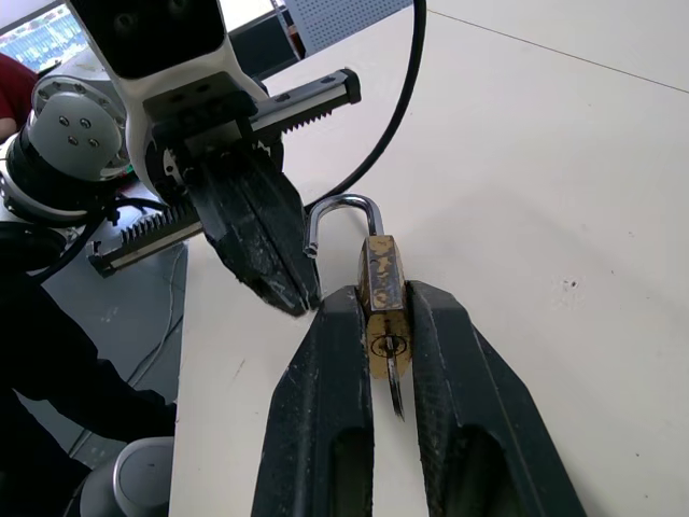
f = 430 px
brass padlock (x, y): [381, 289]
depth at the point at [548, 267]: 0.219 m
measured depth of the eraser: no eraser in this image
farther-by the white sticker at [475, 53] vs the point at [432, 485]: no white sticker visible
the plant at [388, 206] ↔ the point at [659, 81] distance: not in view
